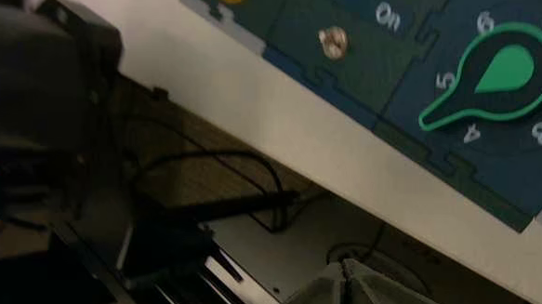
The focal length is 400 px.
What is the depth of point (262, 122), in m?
0.39
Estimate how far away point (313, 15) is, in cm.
25.0
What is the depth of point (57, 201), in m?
0.39
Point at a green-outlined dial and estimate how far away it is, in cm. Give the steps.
Position in the image: (507, 70)
Opposite edges: (458, 63), (529, 113)
Apparent size = √((529 - 458)² + (113 - 63)²) = 87 px
True size ≈ 4.0 cm
Distance = focal length × true size / apparent size = 400 × 4.0 / 87 = 18.4 cm
